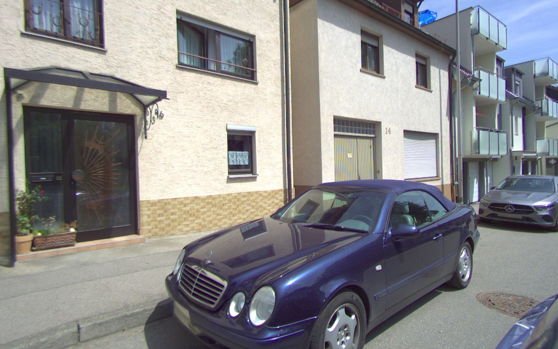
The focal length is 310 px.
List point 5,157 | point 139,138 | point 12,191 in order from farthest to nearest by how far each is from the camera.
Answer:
point 139,138
point 5,157
point 12,191

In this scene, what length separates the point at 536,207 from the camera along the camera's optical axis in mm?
7845

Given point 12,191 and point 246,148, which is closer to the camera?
point 12,191

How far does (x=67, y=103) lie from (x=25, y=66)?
0.68m

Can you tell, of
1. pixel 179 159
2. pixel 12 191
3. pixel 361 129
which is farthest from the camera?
pixel 361 129

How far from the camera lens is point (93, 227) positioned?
20.6ft

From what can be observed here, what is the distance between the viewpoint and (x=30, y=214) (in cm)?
453

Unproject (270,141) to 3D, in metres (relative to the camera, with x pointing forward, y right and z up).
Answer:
(7.55, -0.20, 0.79)

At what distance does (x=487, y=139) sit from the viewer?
1504cm

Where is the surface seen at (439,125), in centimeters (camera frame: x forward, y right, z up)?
(1318, 688, 204)

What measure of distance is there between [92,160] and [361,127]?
781cm

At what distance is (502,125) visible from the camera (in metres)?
18.8

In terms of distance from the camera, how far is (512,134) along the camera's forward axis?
740 inches

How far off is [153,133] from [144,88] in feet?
2.60

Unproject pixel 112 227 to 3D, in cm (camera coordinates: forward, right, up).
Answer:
(651, -352, -107)

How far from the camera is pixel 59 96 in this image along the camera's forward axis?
473cm

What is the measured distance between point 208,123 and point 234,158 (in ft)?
3.32

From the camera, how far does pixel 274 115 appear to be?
7.60 meters

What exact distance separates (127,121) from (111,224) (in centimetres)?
240

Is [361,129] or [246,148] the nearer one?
[246,148]

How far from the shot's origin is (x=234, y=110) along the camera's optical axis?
22.4 feet

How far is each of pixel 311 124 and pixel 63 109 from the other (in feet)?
19.5

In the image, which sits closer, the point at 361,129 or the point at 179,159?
the point at 179,159
